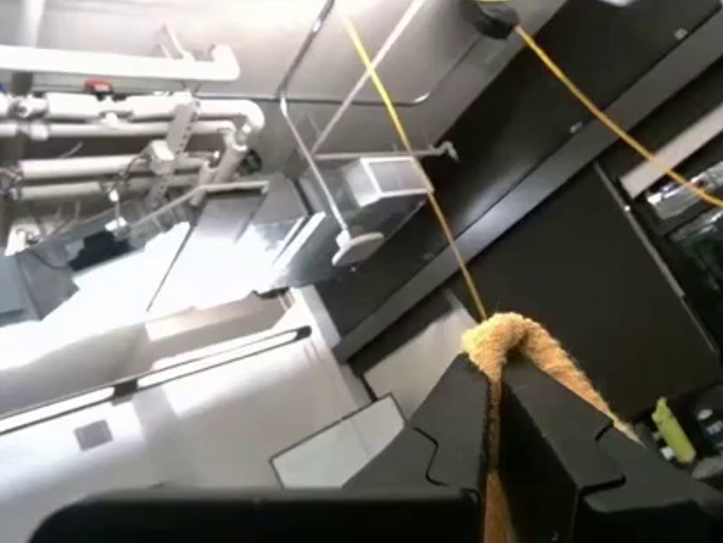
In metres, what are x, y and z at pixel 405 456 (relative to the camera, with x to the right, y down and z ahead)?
(0.005, 0.022, 0.065)

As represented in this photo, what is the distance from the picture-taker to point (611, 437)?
6.6cm

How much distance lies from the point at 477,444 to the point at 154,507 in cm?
4.1

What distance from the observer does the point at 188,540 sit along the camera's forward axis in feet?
0.121

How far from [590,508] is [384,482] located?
0.069 feet

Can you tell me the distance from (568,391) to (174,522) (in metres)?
0.062

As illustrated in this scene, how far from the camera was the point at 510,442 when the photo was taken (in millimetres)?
87

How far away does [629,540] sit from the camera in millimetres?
45

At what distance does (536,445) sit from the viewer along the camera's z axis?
7.3cm

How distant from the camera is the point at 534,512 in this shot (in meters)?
0.076

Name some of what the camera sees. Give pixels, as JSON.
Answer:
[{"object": "yellow cable", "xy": [636, 141]}]

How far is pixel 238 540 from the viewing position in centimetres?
3.6

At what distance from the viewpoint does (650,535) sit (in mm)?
41

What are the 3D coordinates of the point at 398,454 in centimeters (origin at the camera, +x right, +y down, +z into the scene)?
(0.4, 2.2, 6.6)
